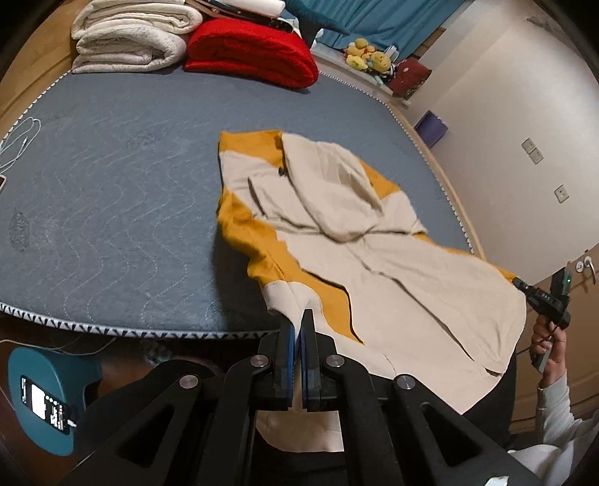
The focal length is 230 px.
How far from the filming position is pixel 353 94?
1.241 m

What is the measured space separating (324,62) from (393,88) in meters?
0.617

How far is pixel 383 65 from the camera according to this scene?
1.193 metres

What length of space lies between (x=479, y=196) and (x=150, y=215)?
1830 mm

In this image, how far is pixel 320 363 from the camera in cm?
8.0

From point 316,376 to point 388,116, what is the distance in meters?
1.762

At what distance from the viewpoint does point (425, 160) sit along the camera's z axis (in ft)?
4.058

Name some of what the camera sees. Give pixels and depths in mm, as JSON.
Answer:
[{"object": "bed", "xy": [112, 179], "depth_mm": 339}]

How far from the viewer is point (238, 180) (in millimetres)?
460

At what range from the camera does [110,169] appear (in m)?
0.346

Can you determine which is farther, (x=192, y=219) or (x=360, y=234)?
(x=360, y=234)

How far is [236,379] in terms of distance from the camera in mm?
68

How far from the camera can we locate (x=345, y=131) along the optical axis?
2.863 ft

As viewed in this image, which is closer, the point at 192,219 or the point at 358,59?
the point at 192,219

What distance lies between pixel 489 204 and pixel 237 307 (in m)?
1.708

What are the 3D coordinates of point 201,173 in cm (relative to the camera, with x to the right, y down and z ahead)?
(-20.9, -17.5, 45.1)

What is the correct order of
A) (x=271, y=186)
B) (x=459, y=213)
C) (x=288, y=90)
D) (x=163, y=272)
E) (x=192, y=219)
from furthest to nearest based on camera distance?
(x=459, y=213), (x=288, y=90), (x=271, y=186), (x=192, y=219), (x=163, y=272)

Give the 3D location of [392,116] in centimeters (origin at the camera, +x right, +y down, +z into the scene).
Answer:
(70.7, -102.9, 140.2)
